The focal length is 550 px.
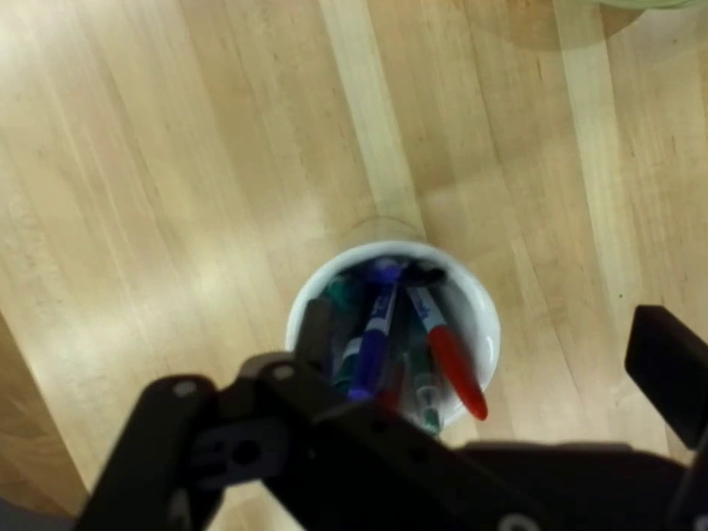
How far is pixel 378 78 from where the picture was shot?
1.094ft

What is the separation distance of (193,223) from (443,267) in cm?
19.2

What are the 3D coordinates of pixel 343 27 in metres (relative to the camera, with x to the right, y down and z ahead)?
(-0.006, -0.140, 0.326)

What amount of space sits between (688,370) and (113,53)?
33.8 centimetres

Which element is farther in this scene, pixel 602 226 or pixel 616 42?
pixel 602 226

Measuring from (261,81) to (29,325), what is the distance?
22.8 centimetres

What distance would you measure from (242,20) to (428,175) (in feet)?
0.468

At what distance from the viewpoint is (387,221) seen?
0.356m

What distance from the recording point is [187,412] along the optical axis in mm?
102

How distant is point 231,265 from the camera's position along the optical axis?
368mm

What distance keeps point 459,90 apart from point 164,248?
212mm

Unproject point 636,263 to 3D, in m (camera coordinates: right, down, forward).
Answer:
(0.188, -0.001, 0.358)

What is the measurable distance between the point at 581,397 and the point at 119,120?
0.358m

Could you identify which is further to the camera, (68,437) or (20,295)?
(68,437)

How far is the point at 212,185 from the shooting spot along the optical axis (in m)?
0.355

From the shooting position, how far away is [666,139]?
0.336 m

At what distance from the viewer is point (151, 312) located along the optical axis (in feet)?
1.246

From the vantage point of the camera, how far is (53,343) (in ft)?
1.278

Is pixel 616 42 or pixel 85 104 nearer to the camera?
pixel 616 42

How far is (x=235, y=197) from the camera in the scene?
0.356 m

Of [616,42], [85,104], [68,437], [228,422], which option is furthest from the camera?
[68,437]

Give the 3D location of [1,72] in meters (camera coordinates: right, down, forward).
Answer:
(-0.208, -0.114, 0.341)

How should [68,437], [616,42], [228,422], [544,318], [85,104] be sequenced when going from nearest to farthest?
[228,422] < [616,42] < [85,104] < [544,318] < [68,437]
